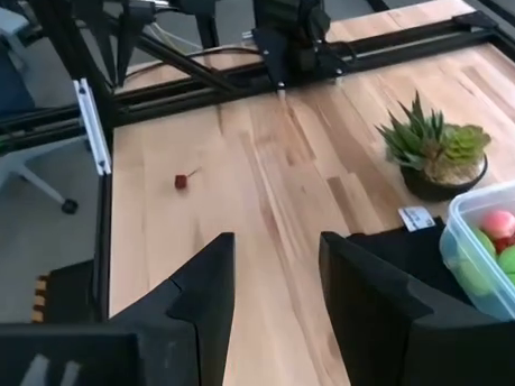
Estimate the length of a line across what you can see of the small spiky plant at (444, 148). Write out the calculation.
Real size ~ 12.7 cm
Edges: (390, 118), (480, 168)
Size in pixels = sqrt((480 - 390)**2 + (168 - 118)**2) = 103 px
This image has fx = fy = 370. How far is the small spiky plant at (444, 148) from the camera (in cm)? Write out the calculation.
Distance from the camera = focal length * real size / size in pixels = 370 * 12.7 / 103 = 45.6 cm
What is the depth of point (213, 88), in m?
0.64
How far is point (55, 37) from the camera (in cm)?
51.4
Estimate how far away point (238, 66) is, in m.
0.69
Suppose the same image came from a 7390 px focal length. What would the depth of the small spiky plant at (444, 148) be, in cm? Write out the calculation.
Distance from the camera = focal length * real size / size in pixels = 7390 * 12.7 / 103 = 911.2 cm
